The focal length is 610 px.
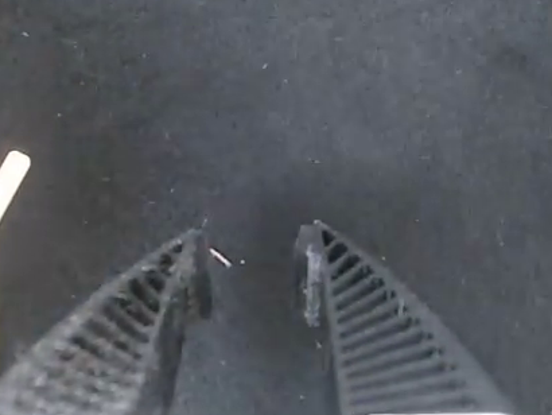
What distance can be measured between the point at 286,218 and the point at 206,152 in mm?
26

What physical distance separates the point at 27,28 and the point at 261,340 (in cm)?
10.0

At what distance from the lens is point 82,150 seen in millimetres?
153

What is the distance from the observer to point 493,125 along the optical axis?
6.14 inches

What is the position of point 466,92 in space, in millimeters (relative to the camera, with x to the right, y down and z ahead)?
(50, -30, 157)

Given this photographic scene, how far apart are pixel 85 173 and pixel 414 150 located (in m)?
0.083

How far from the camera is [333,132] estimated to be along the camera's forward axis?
0.508 feet

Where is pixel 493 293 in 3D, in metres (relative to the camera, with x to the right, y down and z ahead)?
(0.054, 0.021, 0.150)

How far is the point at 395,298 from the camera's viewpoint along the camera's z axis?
10.8 cm

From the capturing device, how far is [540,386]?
148mm

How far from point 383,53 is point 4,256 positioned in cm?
10.8

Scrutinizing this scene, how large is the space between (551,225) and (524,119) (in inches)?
1.10

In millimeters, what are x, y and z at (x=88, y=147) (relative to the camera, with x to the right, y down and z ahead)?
(-47, -15, 153)

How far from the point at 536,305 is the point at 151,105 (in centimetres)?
10.8

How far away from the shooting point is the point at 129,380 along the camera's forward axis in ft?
0.304

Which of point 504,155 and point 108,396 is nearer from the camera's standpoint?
point 108,396

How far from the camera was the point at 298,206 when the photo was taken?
0.152m

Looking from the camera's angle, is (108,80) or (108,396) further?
(108,80)

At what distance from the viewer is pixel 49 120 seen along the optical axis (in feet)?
0.505

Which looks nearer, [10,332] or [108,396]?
[108,396]

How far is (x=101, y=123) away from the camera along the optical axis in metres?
0.154
